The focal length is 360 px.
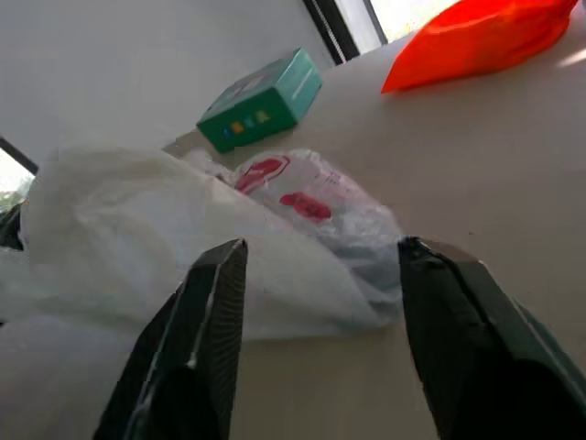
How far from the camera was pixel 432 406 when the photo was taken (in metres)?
0.07

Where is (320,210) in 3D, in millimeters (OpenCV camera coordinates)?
(20, -6, 215)

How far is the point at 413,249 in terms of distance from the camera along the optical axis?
0.290ft

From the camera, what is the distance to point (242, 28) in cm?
79.7

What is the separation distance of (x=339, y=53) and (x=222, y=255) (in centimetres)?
80.8

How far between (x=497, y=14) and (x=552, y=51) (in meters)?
0.06

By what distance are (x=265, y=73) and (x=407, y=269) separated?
0.51 m

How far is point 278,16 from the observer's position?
779 mm

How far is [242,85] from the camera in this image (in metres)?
0.56

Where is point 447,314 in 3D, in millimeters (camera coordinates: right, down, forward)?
(29, 18, 66)

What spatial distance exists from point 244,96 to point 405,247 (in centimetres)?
45.0

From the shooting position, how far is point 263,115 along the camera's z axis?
500 mm

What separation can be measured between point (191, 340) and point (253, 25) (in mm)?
861

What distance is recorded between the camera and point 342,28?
0.77m

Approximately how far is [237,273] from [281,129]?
441 mm

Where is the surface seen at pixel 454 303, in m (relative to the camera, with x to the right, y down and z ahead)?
(0.030, 0.015, 0.065)

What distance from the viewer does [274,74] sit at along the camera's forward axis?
50.4cm

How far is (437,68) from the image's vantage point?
34.7cm
